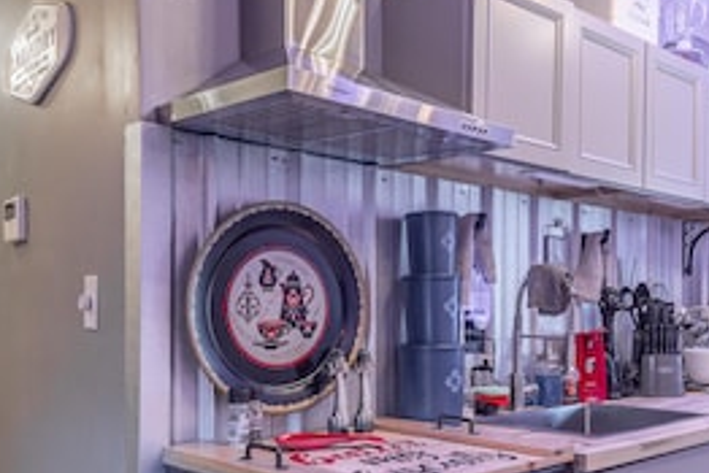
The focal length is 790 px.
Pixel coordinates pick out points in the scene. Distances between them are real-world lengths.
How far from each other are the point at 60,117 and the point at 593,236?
1.72 metres

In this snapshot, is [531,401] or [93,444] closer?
[93,444]

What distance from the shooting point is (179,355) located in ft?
5.77

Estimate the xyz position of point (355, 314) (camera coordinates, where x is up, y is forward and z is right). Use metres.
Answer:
(-0.21, 2.02, 0.01)

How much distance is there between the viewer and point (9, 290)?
239 centimetres

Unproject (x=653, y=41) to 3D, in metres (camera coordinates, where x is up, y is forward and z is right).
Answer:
(0.65, 2.65, 1.02)

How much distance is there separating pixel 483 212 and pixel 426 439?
2.81 ft

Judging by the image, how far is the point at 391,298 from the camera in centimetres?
220

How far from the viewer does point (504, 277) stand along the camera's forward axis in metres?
2.54

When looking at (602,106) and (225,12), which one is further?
(602,106)

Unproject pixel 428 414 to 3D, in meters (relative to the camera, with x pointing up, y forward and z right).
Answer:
(-0.48, 2.06, 0.20)

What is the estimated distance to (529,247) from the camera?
263cm

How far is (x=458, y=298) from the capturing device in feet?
7.02

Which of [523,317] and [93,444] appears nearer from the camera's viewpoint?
[93,444]

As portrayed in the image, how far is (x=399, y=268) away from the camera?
222 centimetres

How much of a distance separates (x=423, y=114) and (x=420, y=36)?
0.59 meters

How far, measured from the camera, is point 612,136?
8.06 feet

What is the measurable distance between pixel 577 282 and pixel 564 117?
27.6 inches

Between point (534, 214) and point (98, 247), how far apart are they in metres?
1.43

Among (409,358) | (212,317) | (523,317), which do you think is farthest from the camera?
(523,317)

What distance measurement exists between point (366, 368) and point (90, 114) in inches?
35.1

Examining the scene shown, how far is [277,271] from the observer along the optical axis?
1.92m

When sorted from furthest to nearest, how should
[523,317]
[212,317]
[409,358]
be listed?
[523,317] → [409,358] → [212,317]
